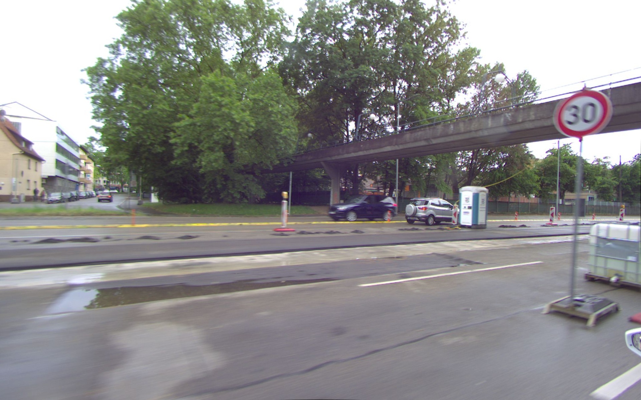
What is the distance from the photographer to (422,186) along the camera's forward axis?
1403 inches

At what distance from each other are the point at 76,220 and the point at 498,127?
2059 centimetres

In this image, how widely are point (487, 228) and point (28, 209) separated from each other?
2421 centimetres

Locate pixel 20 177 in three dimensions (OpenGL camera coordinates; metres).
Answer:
(-41.49, 3.28, -45.17)

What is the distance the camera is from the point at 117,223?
1369 cm

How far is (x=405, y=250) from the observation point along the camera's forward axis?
31.9 feet

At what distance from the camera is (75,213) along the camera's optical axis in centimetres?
1791

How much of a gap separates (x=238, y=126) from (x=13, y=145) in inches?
1616

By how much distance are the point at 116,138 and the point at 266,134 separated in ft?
43.9

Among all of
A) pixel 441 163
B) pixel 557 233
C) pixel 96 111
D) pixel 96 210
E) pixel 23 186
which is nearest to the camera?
pixel 557 233

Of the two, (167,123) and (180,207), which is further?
(180,207)

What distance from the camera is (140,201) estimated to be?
1642 inches

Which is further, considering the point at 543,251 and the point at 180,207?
the point at 180,207

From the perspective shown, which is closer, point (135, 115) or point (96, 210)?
point (96, 210)

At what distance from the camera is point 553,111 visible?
4.53m

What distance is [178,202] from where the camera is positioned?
3707 centimetres

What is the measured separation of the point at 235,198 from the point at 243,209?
7952mm

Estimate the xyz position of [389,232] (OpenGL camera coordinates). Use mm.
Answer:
(2786, -1230, -13752)

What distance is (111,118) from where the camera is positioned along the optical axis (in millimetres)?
26299

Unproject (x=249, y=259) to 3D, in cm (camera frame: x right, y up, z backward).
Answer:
(-176, -132, -790)

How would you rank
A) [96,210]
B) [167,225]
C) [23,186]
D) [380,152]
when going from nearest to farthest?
1. [167,225]
2. [96,210]
3. [380,152]
4. [23,186]

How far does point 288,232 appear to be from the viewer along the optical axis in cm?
1262

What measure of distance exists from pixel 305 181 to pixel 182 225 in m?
31.4
